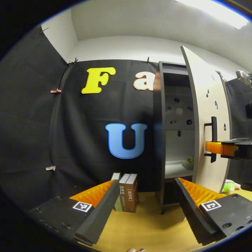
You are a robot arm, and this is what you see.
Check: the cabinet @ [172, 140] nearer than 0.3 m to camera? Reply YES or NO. NO
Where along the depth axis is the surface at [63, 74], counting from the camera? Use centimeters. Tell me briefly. The surface at [63, 74] sits 92.3 cm from the camera.
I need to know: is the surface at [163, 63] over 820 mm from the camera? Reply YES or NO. NO
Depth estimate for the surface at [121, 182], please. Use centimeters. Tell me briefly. The surface at [121, 182] is at a depth of 50.3 cm.
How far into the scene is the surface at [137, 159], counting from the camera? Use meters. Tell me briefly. The distance from the camera to the surface at [137, 159] is 0.882 m.
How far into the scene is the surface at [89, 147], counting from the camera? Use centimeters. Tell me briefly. The z-distance from the camera to the surface at [89, 147] is 85.6 cm.
